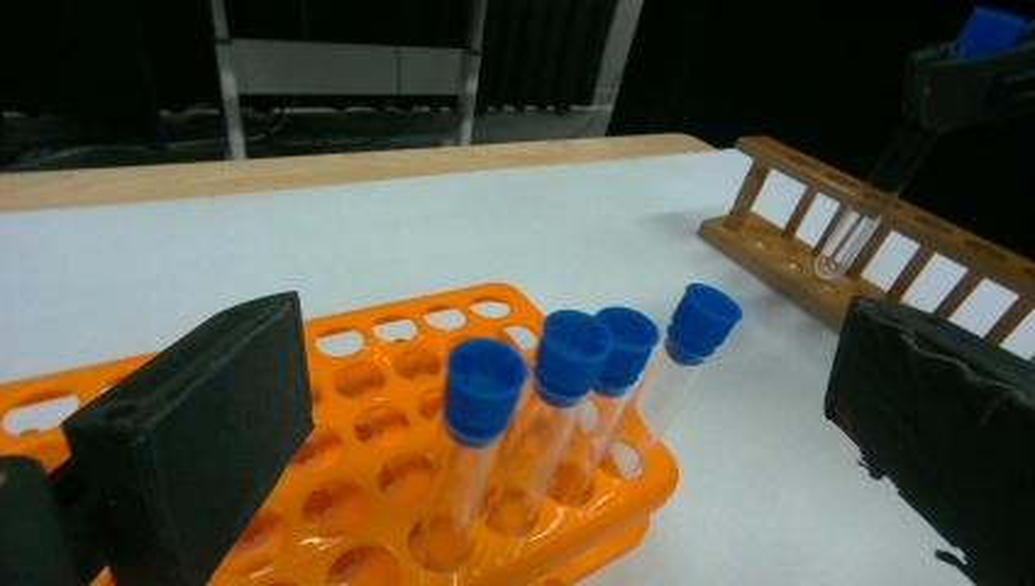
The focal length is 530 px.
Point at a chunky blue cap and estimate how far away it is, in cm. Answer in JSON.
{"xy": [486, 372], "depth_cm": 10.7}
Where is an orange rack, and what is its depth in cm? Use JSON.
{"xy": [325, 535], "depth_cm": 14.5}
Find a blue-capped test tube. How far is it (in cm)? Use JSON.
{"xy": [572, 350], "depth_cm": 12.2}
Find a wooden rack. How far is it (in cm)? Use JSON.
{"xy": [762, 245], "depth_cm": 41.9}
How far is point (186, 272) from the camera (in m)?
0.293
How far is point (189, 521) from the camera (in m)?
0.059
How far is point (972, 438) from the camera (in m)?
0.062
